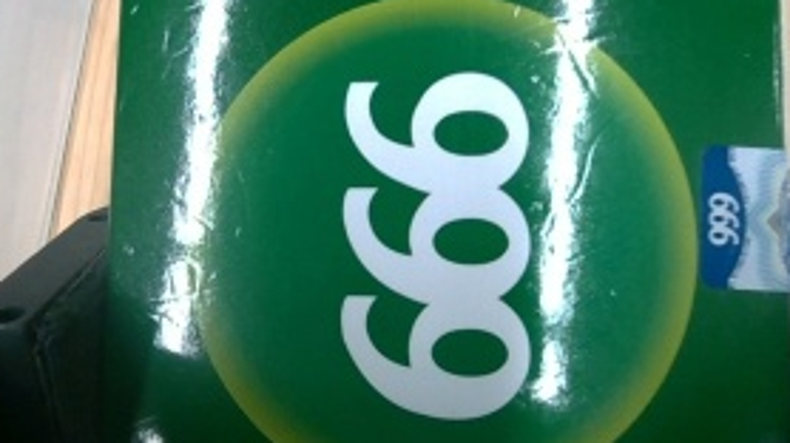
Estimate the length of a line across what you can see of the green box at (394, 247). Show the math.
True size ≈ 7.5 cm
Opposite edges: (112, 247), (785, 247)
Size in pixels = 785 − 112 = 673 px
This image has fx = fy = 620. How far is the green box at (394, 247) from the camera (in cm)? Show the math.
Depth = focal length × true size ÷ size in pixels = 620 × 7.5 ÷ 673 = 6.9 cm
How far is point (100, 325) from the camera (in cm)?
7.3
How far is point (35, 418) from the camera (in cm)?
6.5
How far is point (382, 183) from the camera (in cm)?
6.8
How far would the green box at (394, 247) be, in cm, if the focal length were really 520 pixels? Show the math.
Depth = focal length × true size ÷ size in pixels = 520 × 7.5 ÷ 673 = 5.8 cm
